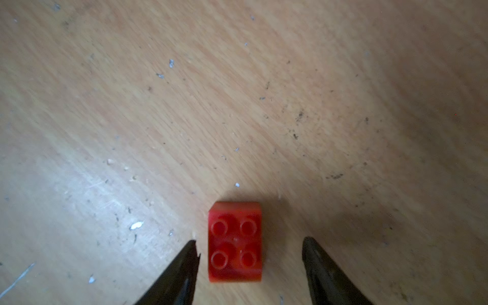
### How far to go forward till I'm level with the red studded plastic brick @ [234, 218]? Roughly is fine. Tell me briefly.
1 cm in the pointing direction.

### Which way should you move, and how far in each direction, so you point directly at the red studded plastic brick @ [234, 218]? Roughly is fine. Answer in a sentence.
Jog 1 cm to the left and 1 cm up.

